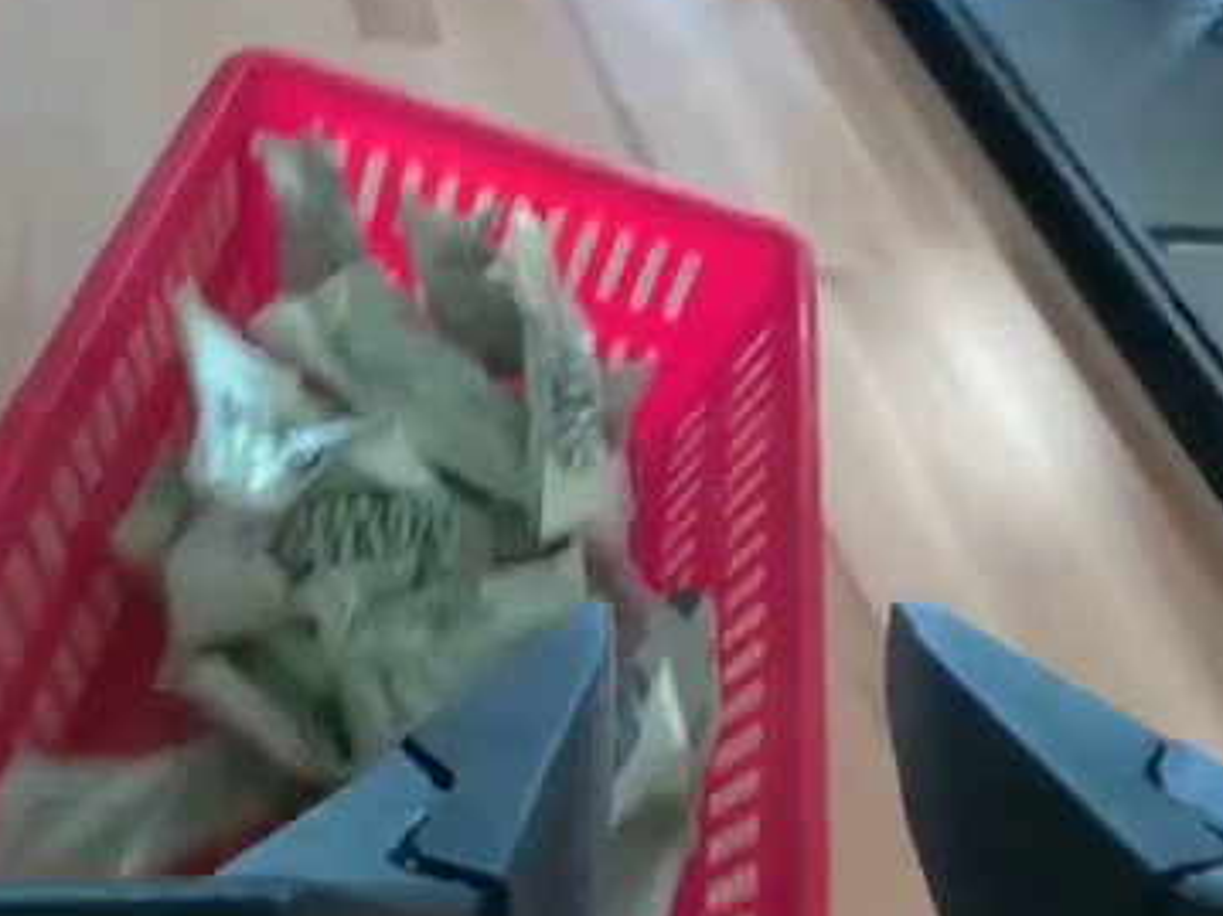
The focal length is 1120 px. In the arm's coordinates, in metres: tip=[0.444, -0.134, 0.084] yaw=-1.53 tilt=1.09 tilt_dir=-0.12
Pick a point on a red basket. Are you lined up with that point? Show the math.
Red basket: pixel (8, 662)
Spot straight below the gripper: (648, 841)
Gap right in the picture ≈ -0.082 m
Gap up in the picture ≈ 0.014 m
Picture right, in the arm's axes = (cos(yaw), sin(yaw)) = (cos(-1.53), sin(-1.53)) = (0.041, -0.999)
Picture up, in the arm's axes = (-sin(yaw), cos(yaw)) = (0.999, 0.041)
Move = gap right × picture right + gap up × picture up = -0.082 × (0.041, -0.999) + 0.014 × (0.999, 0.041) = (0.011, 0.082) m
Target = tip + move = (0.444, -0.134) + (0.011, 0.082) = (0.455, -0.052) m
Distance to move = √(0.011² + 0.082²) = 0.083 m
Lined up (within 0.02 m)? 0.083 ≥ 0.02, so no
